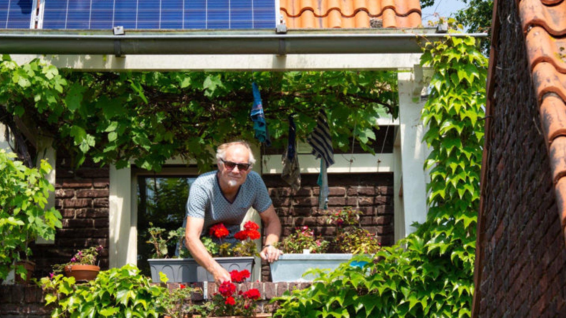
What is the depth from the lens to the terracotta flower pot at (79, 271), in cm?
936.7
